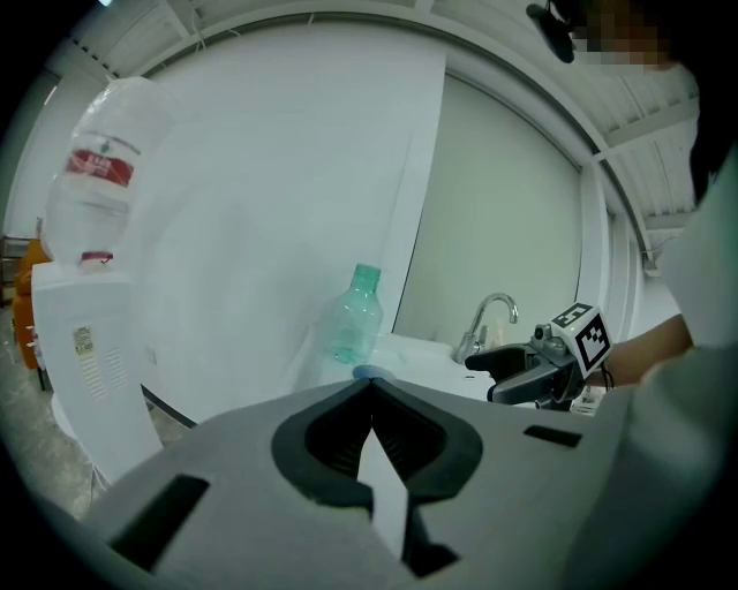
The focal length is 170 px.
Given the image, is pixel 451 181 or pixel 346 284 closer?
pixel 346 284

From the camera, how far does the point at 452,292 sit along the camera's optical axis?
0.71 meters

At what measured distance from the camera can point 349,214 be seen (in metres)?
0.52

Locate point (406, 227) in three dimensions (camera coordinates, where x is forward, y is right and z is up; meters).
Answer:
(0.535, 0.119, 0.215)

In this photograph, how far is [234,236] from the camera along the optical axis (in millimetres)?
488

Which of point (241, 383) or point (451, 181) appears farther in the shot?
point (451, 181)

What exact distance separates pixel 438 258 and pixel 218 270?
0.84m

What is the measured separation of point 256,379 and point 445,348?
2.293 feet

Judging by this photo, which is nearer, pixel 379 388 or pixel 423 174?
pixel 379 388

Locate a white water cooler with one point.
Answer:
(92, 287)

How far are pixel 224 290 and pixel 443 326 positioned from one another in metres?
0.86

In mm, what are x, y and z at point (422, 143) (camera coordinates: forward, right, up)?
(512, 197, 561)

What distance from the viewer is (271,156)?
47.3cm

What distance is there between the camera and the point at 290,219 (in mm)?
501

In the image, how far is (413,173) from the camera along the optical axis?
52.0 cm

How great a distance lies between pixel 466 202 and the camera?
0.69 meters

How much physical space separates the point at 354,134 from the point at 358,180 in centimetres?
20.2

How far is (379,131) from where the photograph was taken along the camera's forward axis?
497mm
